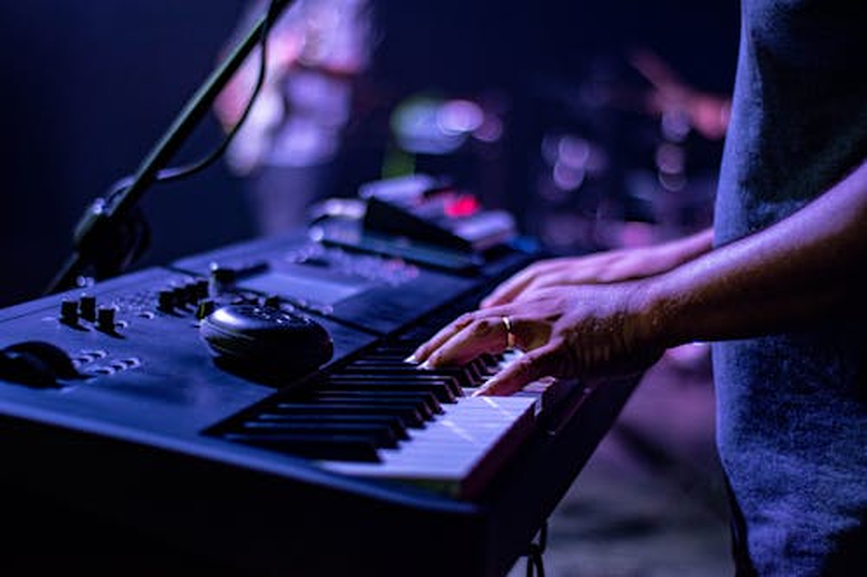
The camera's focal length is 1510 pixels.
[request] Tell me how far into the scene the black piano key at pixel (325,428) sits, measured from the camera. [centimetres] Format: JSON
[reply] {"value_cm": 88.5}
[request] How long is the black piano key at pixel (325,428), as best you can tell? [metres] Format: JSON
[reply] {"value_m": 0.090}
